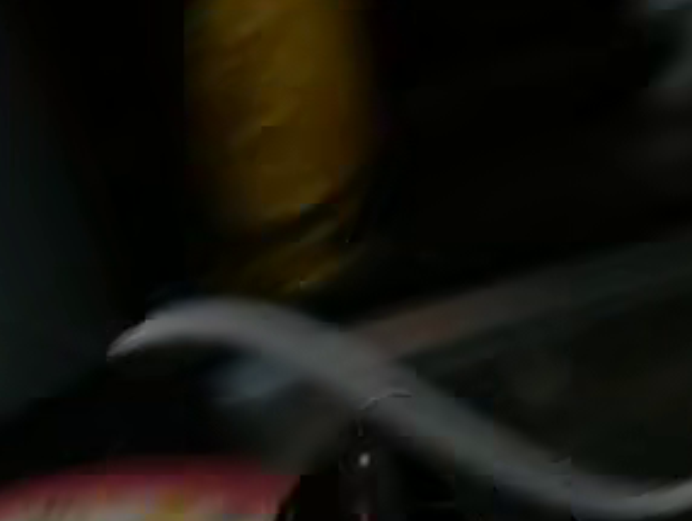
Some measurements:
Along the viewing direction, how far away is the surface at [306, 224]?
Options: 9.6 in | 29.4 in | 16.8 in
16.8 in
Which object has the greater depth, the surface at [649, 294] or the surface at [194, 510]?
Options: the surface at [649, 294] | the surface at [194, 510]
the surface at [649, 294]
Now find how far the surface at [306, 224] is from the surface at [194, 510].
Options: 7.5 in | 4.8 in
7.5 in
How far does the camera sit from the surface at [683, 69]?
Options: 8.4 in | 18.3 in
18.3 in
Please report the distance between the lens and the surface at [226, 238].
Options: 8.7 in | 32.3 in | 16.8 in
16.8 in
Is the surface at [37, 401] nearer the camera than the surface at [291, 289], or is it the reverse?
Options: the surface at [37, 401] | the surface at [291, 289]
the surface at [37, 401]
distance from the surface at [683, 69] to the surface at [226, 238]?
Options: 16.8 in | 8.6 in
8.6 in
